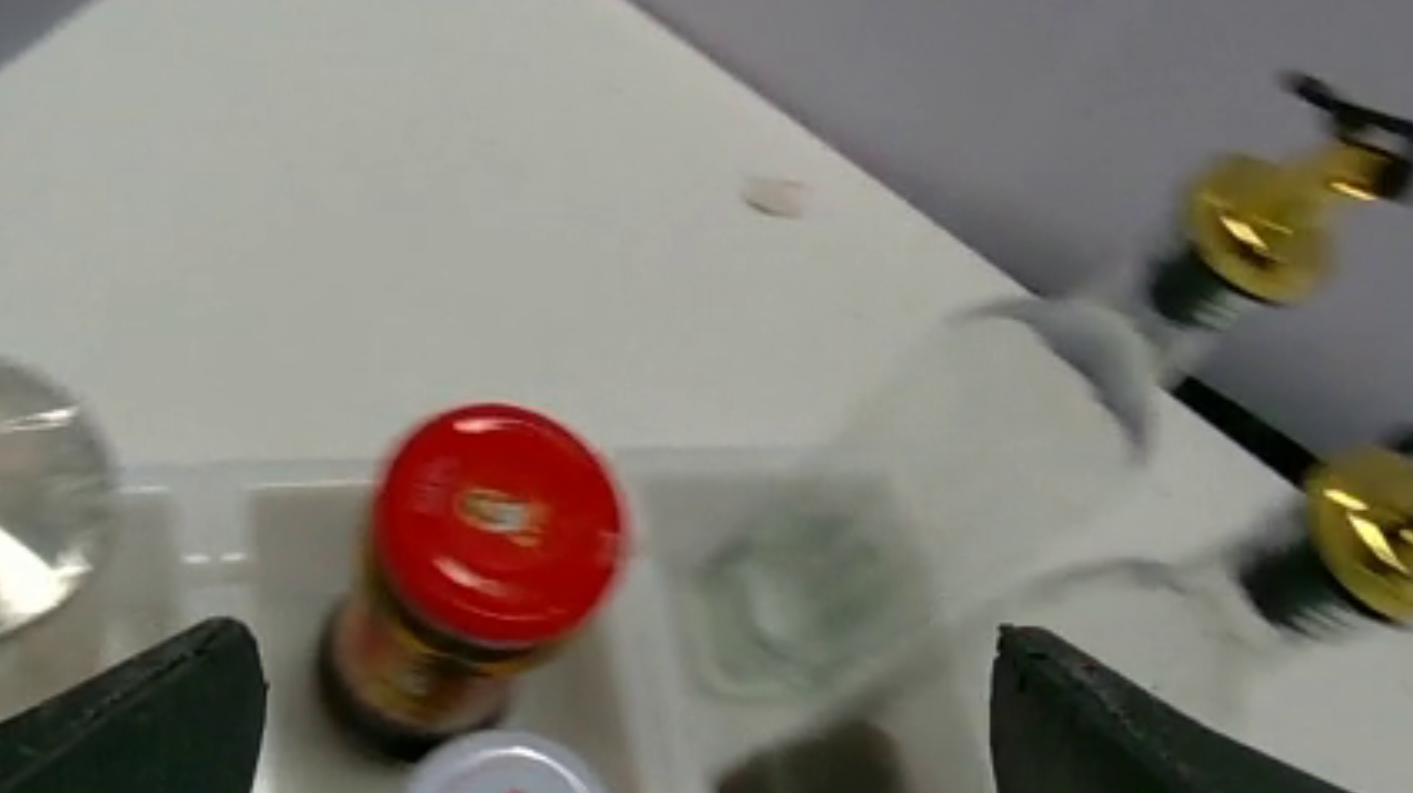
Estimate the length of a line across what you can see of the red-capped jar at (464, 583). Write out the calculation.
True span ≈ 5.6 cm
Edge pixels: (363, 547), (579, 625)
Apparent span = sqrt((579 - 363)^2 + (625 - 547)^2) = 230 px
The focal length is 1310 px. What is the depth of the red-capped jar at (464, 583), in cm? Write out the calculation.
Depth = focal length * true span / apparent span = 1310 * 5.6 / 230 = 31.9 cm
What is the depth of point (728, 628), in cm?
46.4
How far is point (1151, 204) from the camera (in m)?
0.616
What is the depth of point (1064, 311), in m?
0.325
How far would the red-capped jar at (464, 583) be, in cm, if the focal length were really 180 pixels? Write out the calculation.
Depth = focal length * true span / apparent span = 180 * 5.6 / 230 = 4.4 cm
